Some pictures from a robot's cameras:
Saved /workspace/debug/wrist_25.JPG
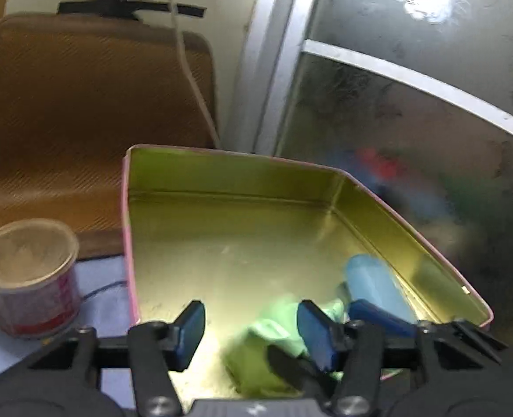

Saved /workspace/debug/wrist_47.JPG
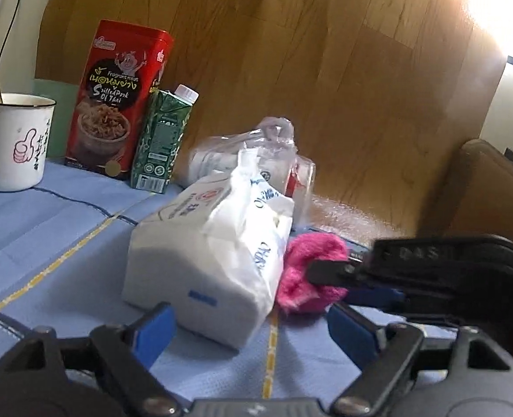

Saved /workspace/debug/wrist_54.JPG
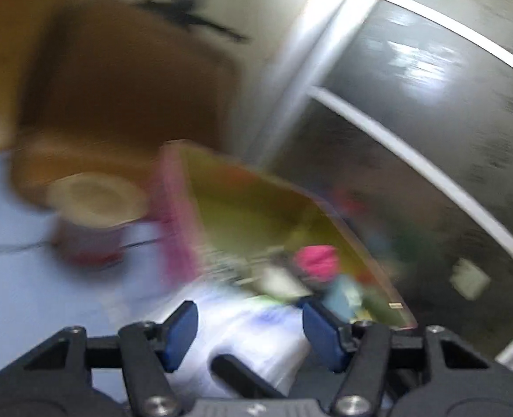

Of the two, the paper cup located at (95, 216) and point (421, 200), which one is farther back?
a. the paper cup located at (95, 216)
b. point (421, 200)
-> b. point (421, 200)
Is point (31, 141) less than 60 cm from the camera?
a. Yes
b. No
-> a. Yes
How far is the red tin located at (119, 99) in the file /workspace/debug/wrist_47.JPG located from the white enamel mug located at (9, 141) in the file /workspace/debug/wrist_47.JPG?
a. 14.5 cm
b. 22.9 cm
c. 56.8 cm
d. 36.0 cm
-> a. 14.5 cm
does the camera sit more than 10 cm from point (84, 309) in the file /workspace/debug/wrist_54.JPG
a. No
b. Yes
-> b. Yes
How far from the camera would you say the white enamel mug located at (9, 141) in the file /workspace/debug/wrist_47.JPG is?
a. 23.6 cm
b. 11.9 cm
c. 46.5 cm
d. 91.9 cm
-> a. 23.6 cm
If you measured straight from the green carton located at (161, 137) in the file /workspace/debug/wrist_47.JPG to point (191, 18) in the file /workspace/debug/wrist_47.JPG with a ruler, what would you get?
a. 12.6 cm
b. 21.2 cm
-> b. 21.2 cm
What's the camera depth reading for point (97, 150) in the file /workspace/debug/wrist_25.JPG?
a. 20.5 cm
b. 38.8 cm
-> b. 38.8 cm
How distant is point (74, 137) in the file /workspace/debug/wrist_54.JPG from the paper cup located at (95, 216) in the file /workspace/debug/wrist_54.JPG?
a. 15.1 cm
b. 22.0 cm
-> b. 22.0 cm
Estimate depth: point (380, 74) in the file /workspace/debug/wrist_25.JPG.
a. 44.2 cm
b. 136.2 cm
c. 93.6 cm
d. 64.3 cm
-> a. 44.2 cm
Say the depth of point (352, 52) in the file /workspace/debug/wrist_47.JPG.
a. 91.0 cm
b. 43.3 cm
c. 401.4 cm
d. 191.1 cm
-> b. 43.3 cm
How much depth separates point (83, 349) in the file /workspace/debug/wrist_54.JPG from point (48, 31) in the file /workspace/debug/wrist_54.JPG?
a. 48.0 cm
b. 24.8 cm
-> b. 24.8 cm
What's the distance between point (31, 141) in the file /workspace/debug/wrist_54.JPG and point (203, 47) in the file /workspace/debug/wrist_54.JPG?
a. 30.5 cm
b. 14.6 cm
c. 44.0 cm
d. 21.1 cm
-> a. 30.5 cm
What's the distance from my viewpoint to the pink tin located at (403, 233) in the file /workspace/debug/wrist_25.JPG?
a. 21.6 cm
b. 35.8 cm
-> b. 35.8 cm
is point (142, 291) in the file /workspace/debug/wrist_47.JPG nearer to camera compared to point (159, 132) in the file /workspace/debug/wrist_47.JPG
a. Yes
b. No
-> a. Yes
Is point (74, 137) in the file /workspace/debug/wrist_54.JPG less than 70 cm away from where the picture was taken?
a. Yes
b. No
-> a. Yes
